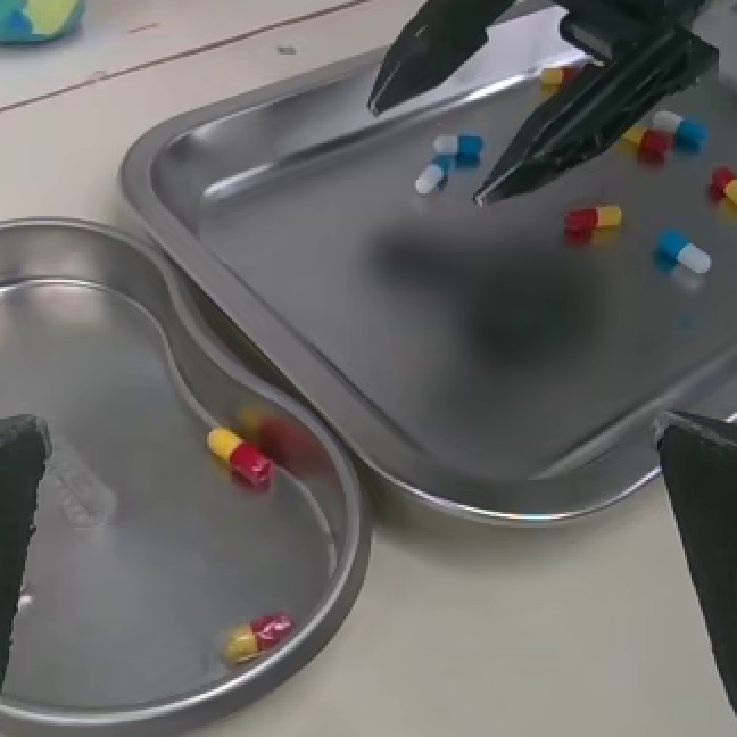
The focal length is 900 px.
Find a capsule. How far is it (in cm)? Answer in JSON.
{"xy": [239, 453], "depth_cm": 23.9}
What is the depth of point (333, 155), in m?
0.35
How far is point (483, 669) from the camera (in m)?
0.20
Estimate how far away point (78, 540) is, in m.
0.23
